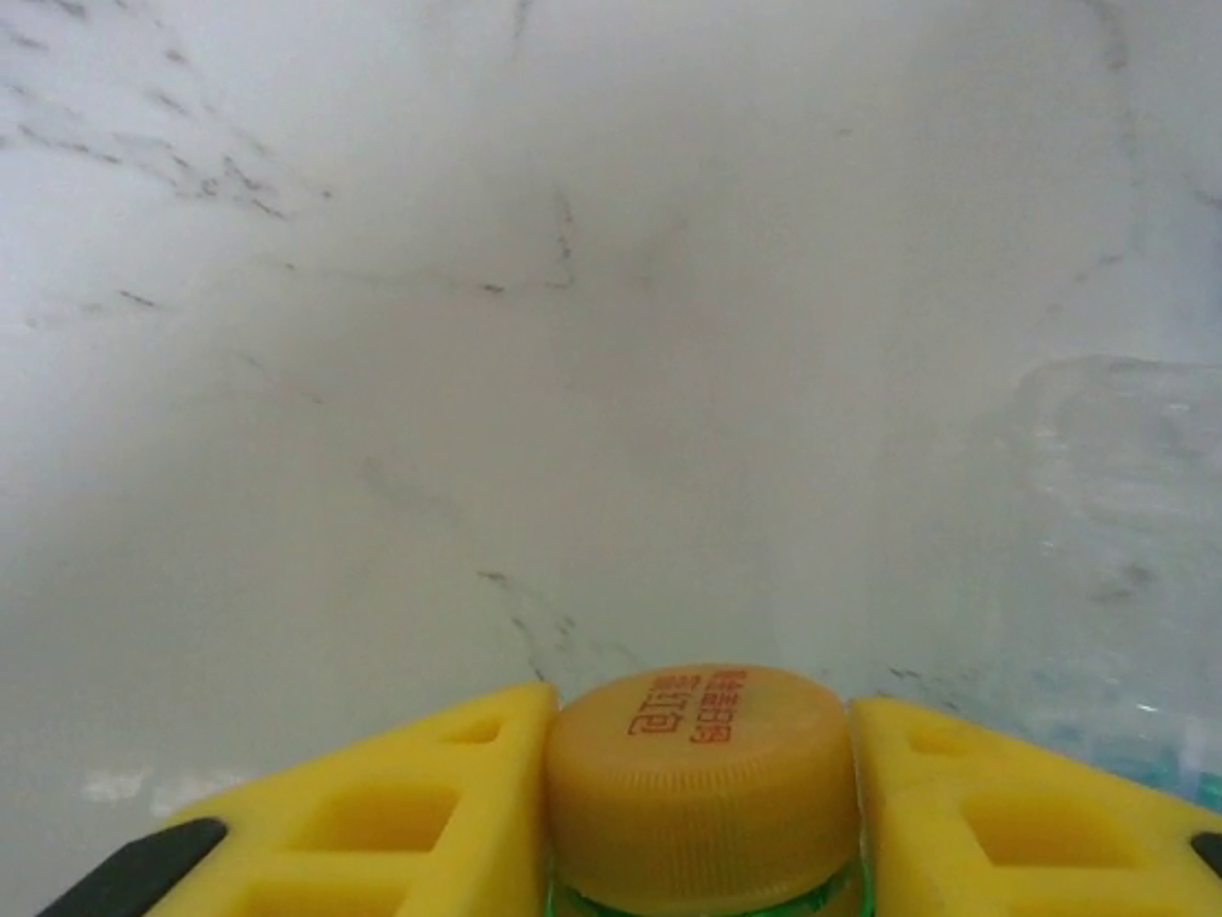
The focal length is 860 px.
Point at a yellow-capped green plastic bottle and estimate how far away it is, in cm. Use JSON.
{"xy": [703, 793], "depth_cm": 7.4}
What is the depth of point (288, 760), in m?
0.109
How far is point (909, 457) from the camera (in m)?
0.137
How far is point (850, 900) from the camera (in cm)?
8.0
